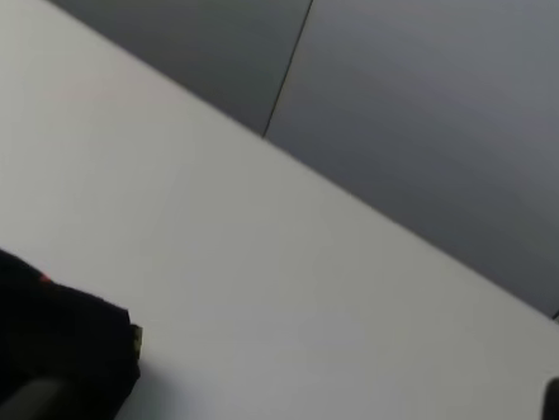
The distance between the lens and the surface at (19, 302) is 51 cm.
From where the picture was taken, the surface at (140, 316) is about 60 cm away.
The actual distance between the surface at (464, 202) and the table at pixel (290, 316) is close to 24 cm.
